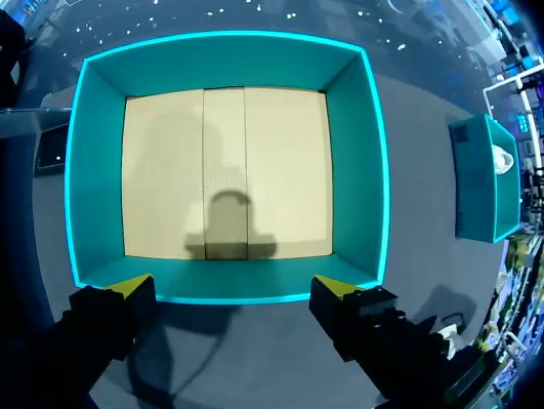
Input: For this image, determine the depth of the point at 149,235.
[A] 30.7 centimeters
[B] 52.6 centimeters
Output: A
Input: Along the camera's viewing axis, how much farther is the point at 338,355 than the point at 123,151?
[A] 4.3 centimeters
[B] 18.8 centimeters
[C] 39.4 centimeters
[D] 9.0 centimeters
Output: D
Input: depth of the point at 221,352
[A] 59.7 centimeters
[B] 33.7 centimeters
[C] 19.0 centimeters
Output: B
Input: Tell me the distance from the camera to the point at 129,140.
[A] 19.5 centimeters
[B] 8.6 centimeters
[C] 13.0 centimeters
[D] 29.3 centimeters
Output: D
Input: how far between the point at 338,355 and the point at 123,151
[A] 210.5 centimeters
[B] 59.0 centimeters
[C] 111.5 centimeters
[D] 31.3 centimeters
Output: B
